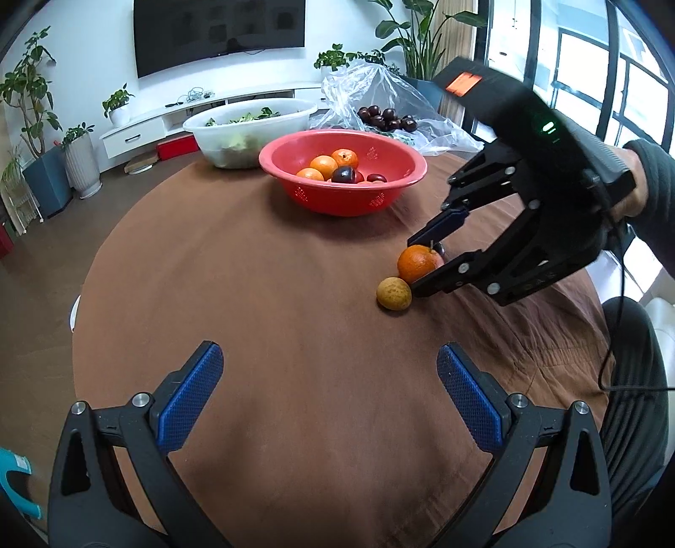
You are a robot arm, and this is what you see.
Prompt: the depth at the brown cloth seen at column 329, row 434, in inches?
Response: Approximately 5.2 inches

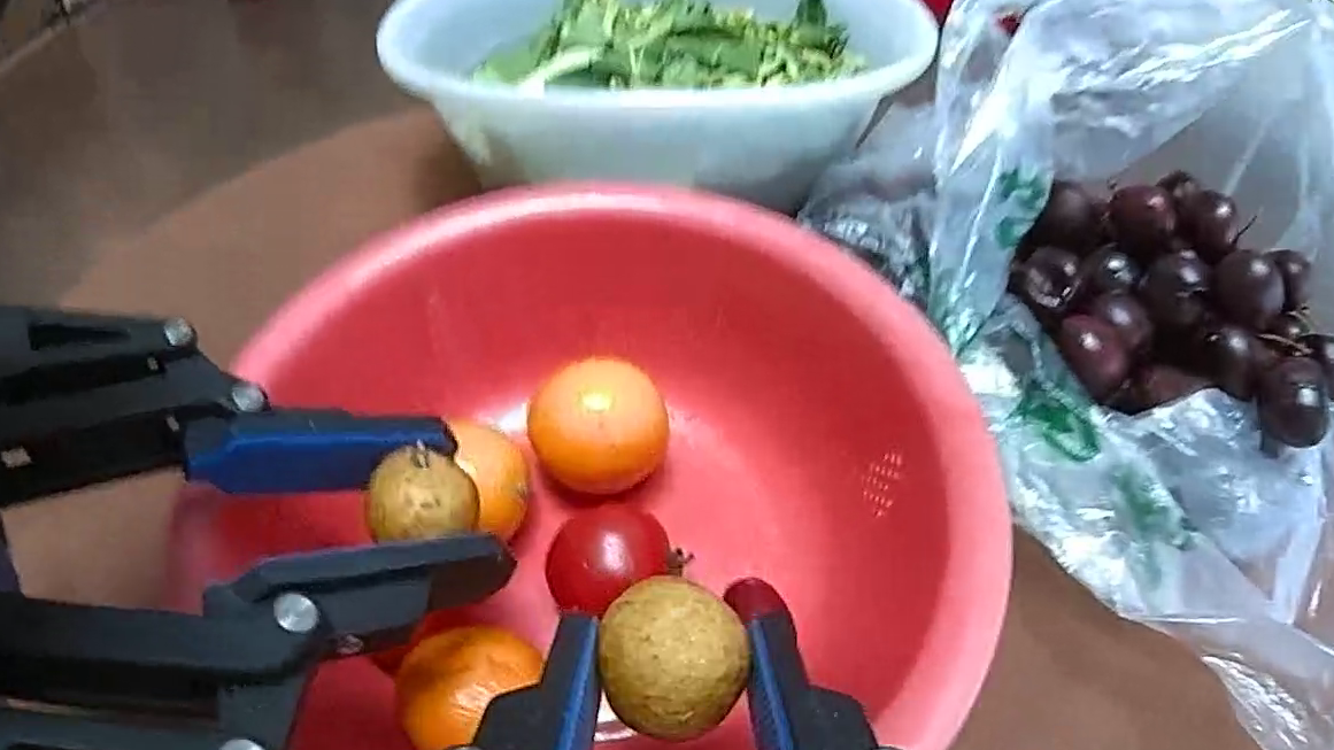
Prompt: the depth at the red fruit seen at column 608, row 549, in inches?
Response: Approximately 6.7 inches

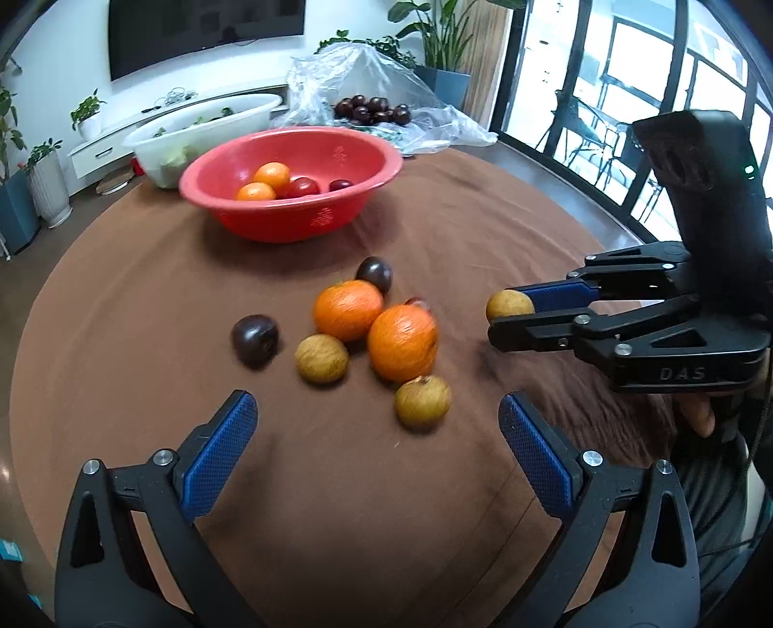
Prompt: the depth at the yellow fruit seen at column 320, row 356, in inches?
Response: Approximately 5.7 inches

